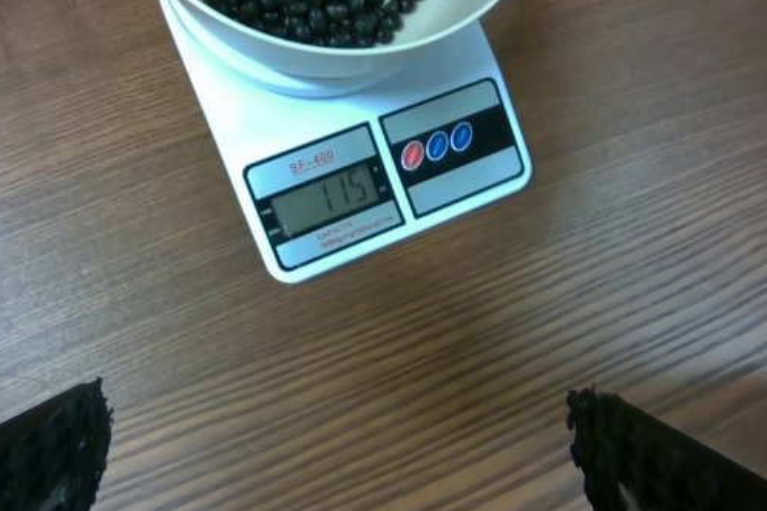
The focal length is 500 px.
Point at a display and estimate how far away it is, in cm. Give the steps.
Pixel: (340, 195)
Edges: (278, 219), (373, 181)
Size in pixels = √((373 - 278)² + (219 - 181)²) = 102 px
Actual size ≈ 5.1 cm
Distance = focal length · actual size / size in pixels = 500 · 5.1 / 102 = 25.0 cm
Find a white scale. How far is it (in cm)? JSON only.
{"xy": [363, 165], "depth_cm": 25.3}
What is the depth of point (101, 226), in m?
0.25
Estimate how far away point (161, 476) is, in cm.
24.7
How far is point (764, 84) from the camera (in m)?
0.32
